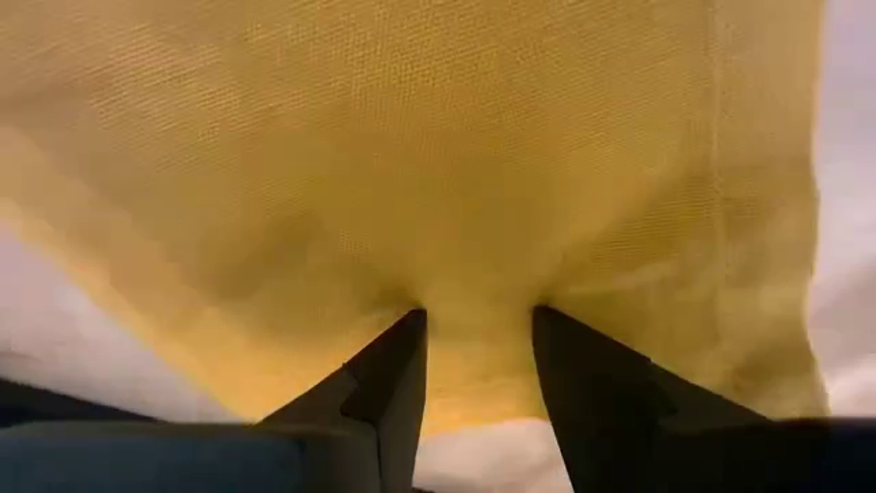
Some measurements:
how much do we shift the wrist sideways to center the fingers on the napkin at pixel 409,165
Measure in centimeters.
left: 1.6 cm

